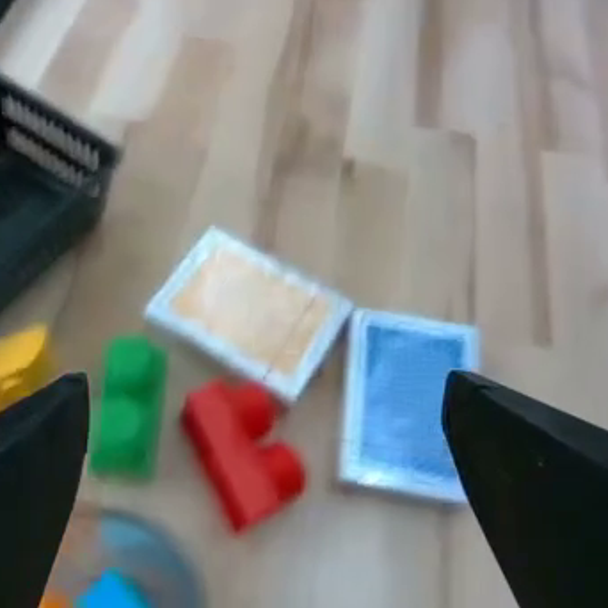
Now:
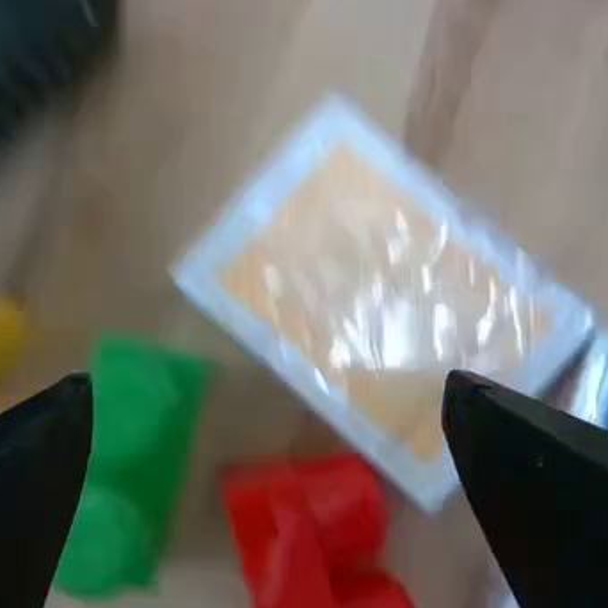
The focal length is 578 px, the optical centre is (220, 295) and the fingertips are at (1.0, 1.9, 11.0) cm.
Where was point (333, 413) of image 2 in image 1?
[234, 362]
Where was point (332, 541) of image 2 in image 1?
[247, 428]
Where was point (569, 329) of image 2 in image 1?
[340, 309]
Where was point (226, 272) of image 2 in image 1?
[171, 305]
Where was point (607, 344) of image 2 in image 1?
[360, 313]
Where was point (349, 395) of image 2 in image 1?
[240, 351]
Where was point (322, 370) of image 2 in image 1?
[225, 342]
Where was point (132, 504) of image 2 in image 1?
[138, 406]
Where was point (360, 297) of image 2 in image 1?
[238, 309]
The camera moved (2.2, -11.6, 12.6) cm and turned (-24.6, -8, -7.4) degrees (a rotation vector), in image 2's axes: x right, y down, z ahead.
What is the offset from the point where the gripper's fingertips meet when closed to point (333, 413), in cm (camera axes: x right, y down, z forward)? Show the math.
In image 1: (234, 362)
Lens distortion: small
Corrected for the turn = (234, 362) rotated by (24.6, 8, 7.4) degrees = (327, 114)
Shift in y = 114 - 413 = -299 px
Pixels from centre = 114 - 295 = -181 px
Depth = (focal length * move down - pixels from centre * move ahead) / shift = (578 * (-11.6) - (-181) * 12.6) / (-299) = (-6704.8 - (-2280.6)) / (-299) = -4424.2 / (-299) = 14.8 cm
Right of the camera = (x - centre x) * depth / focal length = (333 - 220) * 14.8 / 578 = 2.9 cm
Down from the camera = (y - centre y) * depth / focal length = (413 - 295) * 14.8 / 578 = 3.0 cm
Offset = (right, down, depth) - fingertips = (2.9, 3.0, 14.8) - (1.0, 1.9, 11.0) = (1.9, 1.1, 3.8) cm
Between the fingers? no
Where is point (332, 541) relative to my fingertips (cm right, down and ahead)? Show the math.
In image 1: (247, 428)
Lens distortion: small
Corrected for the turn = (247, 428) rotated by (24.6, 8, 7.4) degrees = (328, 184)
Shift in y = 184 - 541 = -357 px
Pixels from centre = 184 - 295 = -111 px
Depth = (focal length * move down - pixels from centre * move ahead) / shift = (578 * (-11.6) - (-111) * 12.6) / (-357) = (-6704.8 - (-1398.6)) / (-357) = -5306.2 / (-357) = 14.9 cm
Right of the camera = (x - centre x) * depth / focal length = (332 - 220) * 14.9 / 578 = 2.9 cm
Down from the camera = (y - centre y) * depth / focal length = (541 - 295) * 14.9 / 578 = 6.3 cm
Offset = (right, down, depth) - fingertips = (2.9, 6.3, 14.9) - (1.0, 1.9, 11.0) = (1.9, 4.4, 3.9) cm
Between the fingers? no
